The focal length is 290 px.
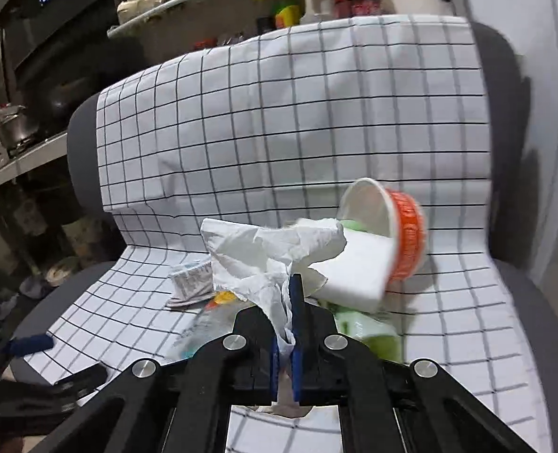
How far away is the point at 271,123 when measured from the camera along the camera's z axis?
15.52 inches

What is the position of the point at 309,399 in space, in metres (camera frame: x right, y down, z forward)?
(0.008, 0.046, 0.068)

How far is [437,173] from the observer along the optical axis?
35.6cm

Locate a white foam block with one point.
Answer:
(355, 269)

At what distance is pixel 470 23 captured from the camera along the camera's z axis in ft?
0.905

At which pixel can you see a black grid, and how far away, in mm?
[279, 118], 391 mm

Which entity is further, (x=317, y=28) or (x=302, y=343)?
(x=317, y=28)

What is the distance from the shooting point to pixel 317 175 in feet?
1.351

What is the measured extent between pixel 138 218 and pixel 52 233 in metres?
1.227

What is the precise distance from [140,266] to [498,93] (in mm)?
683

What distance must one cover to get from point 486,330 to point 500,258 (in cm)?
39.9

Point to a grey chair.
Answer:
(543, 332)

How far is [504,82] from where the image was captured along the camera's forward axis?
0.276 metres

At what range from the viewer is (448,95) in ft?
1.037

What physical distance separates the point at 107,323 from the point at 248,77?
43.5cm

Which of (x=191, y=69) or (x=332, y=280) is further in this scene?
(x=191, y=69)

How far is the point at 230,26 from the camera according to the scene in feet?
2.377

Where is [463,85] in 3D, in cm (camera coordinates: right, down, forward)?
(25.1, -19.0, 30.4)

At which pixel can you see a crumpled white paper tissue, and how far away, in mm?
[274,254], 133 mm

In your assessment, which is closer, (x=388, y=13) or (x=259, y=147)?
(x=259, y=147)

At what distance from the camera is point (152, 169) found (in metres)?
0.461
